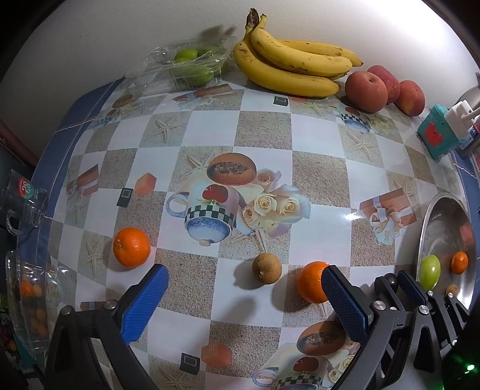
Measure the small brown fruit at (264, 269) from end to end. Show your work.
Real span ≈ 2.4 cm
Endpoints: (256, 278), (277, 257)
Span in pixels = √((277 − 256)² + (278 − 257)²) = 30 px
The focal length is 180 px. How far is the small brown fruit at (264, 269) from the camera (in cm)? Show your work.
Depth = focal length × real span ÷ span in pixels = 180 × 2.4 ÷ 30 = 14.4 cm
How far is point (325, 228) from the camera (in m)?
0.169
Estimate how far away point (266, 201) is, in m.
0.180
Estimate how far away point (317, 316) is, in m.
0.145
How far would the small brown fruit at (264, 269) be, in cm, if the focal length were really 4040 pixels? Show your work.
Depth = focal length × real span ÷ span in pixels = 4040 × 2.4 ÷ 30 = 323.2 cm
